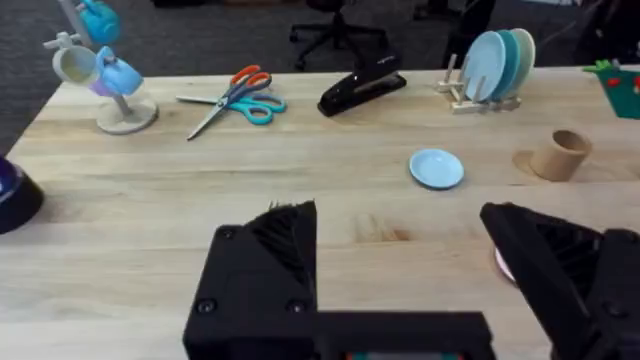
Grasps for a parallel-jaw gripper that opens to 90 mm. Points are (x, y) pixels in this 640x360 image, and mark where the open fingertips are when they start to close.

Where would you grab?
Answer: [[532, 144], [587, 169]]

